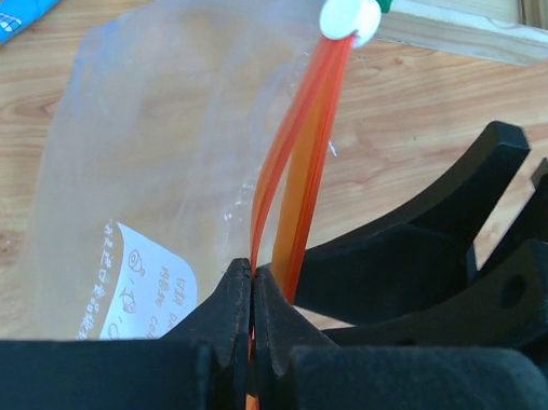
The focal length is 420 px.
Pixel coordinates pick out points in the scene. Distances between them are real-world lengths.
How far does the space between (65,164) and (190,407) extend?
0.349m

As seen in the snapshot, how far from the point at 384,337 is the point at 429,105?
0.431m

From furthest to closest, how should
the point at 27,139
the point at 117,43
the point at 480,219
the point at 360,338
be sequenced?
the point at 117,43
the point at 27,139
the point at 480,219
the point at 360,338

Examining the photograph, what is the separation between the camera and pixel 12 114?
333mm

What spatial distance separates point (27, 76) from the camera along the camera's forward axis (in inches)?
13.43

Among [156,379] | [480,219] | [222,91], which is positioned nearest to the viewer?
[156,379]

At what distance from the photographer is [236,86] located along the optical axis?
42.1cm

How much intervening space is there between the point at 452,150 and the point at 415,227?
0.380m

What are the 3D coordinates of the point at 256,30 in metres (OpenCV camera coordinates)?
(-0.018, -0.175, 0.431)

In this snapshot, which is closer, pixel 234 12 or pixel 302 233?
pixel 302 233

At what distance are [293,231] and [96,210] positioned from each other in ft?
0.797

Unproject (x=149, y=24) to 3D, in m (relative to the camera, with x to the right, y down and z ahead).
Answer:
(-0.113, -0.164, 0.383)

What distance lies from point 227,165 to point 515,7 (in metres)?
0.443

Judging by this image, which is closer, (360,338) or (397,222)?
(360,338)

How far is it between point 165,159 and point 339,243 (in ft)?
0.769

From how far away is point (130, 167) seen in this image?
35.1 cm

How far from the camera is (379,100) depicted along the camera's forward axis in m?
0.468

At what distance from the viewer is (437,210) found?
152mm

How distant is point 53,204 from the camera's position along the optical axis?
32.9 cm

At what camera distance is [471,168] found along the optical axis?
0.144m

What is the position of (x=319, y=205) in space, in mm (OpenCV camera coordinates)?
(45, 1, 425)

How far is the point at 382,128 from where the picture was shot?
0.465 m
